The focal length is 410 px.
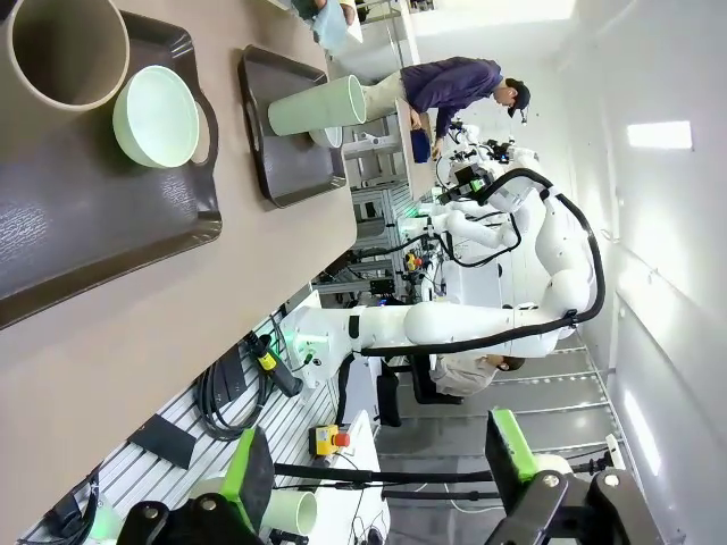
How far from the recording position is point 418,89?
2.185m

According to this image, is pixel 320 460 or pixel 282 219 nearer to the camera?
pixel 282 219

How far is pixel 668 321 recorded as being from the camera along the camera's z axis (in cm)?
259.2

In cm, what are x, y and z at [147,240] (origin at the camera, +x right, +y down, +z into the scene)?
(-23.5, -4.3, 40.6)

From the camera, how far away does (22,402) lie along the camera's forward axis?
242 mm

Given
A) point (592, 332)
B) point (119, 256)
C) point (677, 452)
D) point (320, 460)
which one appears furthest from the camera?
point (592, 332)

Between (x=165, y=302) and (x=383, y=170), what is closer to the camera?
(x=165, y=302)

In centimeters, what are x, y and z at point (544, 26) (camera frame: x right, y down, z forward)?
(193.7, -268.2, 348.4)

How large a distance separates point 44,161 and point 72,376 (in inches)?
7.60

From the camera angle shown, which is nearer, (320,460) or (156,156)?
(156,156)

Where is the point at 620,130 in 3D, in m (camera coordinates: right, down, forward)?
(2.394, -1.383, 3.107)

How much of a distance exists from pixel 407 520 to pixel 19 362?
3806mm

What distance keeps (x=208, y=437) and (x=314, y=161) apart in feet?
1.960

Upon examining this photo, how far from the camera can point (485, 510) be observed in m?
3.230

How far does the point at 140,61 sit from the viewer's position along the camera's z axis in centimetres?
38.5

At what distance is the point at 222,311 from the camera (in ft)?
1.749

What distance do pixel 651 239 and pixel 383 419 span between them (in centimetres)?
262.1

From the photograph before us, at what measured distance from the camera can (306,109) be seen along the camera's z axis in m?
0.649

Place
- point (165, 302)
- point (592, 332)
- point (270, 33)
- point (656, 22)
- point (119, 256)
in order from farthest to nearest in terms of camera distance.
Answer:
point (592, 332) → point (656, 22) → point (270, 33) → point (165, 302) → point (119, 256)

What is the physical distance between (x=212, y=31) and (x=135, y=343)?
18.45 inches

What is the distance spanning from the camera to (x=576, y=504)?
82mm

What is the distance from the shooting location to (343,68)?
3.849 m

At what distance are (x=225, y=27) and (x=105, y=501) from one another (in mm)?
728
